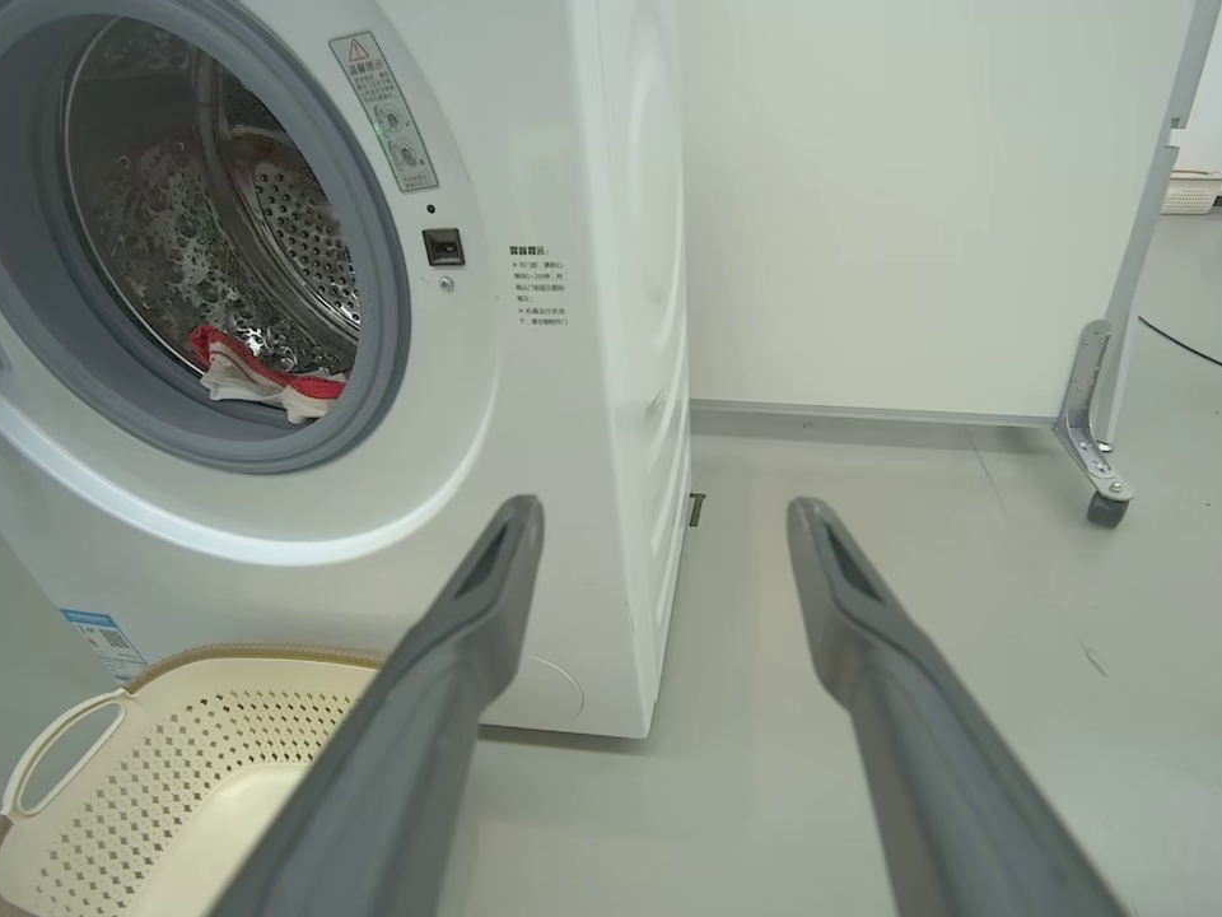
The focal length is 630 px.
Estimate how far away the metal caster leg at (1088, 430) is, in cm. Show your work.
Actual span ≈ 25.2 cm
Endpoints: (1077, 350), (1101, 525)
Apparent span = sqrt((1101 - 1077)^2 + (525 - 350)^2) = 177 px
Depth = focal length * actual span / apparent span = 630 * 25.2 / 177 = 89.7 cm
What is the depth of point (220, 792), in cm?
56.0
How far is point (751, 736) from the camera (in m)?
0.603
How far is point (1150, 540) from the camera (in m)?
0.809
